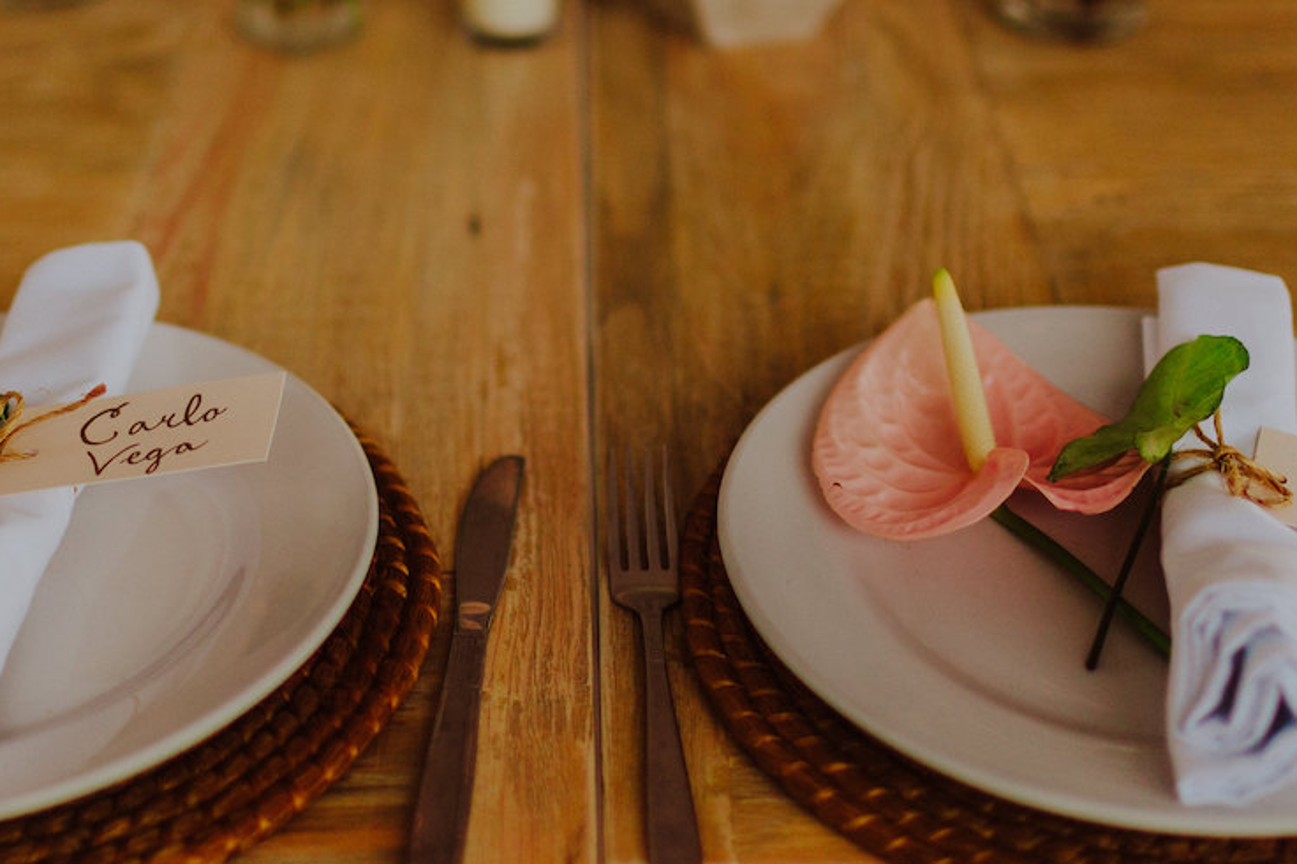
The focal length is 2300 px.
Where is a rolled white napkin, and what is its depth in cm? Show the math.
Location: (1243, 572)
Edges: (1227, 270), (1259, 794)
Size in the image = √((1259 − 1227)² + (794 − 270)²) = 525 px
Physical size ≈ 15.6 cm
Distance from the camera = focal length × physical size ÷ size in the image = 2300 × 15.6 ÷ 525 = 68.3 cm
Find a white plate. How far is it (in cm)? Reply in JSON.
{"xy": [71, 672], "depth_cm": 73.5}
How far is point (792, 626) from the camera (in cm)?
74.2
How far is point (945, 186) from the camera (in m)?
1.05
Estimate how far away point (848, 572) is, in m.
0.77
